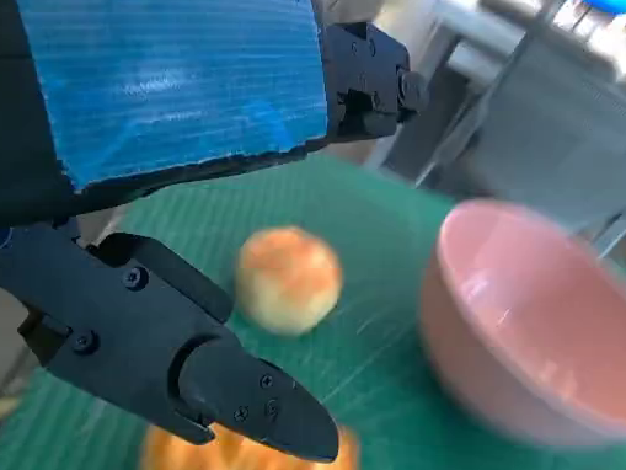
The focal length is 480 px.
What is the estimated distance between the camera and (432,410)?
34.9 cm

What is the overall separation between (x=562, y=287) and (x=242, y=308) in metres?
0.273

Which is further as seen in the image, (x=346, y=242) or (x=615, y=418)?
(x=346, y=242)

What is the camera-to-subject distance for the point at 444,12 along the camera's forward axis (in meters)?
1.110

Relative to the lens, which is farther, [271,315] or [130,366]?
[271,315]

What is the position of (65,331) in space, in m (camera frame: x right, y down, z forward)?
(-0.038, 0.015, 0.075)

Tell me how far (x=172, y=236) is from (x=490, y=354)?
0.795ft

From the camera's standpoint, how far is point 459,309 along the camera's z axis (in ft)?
0.908

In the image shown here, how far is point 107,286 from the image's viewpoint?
7.9 cm

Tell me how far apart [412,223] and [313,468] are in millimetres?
328

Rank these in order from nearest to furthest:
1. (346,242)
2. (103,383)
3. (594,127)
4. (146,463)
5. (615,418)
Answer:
(103,383)
(146,463)
(615,418)
(346,242)
(594,127)

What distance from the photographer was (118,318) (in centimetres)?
8.0

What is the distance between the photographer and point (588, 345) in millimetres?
381

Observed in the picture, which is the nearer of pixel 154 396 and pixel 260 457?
pixel 154 396

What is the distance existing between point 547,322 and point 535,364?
0.038 meters

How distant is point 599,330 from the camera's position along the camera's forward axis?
0.380 m

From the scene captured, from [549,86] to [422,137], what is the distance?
456 mm

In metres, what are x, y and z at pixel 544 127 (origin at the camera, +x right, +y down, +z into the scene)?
(0.514, -0.239, 1.043)

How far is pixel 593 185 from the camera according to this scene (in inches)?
42.47

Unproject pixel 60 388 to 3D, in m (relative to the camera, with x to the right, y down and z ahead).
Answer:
(-0.137, 0.083, 0.267)

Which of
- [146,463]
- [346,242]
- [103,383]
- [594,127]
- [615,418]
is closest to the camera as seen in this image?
[103,383]

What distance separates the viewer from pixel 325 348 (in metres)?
0.354

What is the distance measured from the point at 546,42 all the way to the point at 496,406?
2.977ft
